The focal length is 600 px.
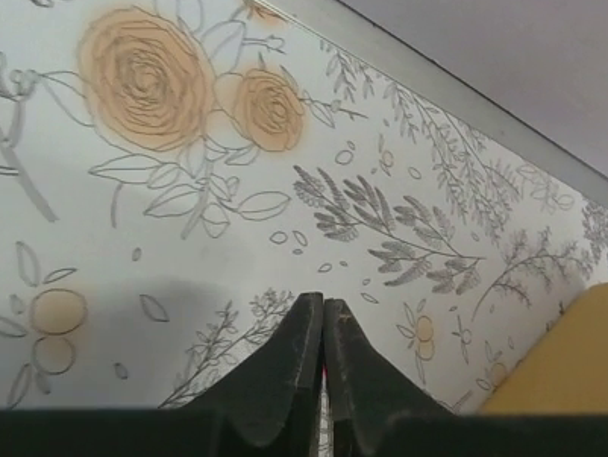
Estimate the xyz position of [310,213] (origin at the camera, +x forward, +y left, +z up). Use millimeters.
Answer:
(198, -2, 5)

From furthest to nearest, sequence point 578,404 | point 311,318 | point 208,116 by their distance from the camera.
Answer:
point 578,404 → point 208,116 → point 311,318

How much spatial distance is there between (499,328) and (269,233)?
0.447 ft

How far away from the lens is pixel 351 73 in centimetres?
21.7

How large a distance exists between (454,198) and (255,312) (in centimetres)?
11.5

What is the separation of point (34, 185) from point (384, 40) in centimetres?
16.8

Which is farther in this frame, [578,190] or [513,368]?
[578,190]

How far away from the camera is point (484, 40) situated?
261 mm

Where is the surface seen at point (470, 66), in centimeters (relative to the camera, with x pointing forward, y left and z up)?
(28.2, -8.0, 7.7)

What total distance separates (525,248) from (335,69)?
14.2cm

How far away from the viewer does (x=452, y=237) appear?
0.249m

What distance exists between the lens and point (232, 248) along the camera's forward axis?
0.578 feet

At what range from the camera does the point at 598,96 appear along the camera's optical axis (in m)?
0.301

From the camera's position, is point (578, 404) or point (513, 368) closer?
point (578, 404)

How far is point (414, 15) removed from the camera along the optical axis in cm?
24.7

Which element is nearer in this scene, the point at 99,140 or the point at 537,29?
the point at 99,140

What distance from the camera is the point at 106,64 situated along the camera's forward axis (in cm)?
15.6

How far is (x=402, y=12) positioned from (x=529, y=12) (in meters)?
0.052

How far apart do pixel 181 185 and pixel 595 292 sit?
0.242 metres

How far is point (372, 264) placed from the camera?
0.215 meters

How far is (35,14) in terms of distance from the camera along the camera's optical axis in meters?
0.145

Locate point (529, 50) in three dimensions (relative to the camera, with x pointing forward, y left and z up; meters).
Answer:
(0.267, -0.103, 0.081)

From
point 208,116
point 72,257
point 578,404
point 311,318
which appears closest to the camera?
point 311,318
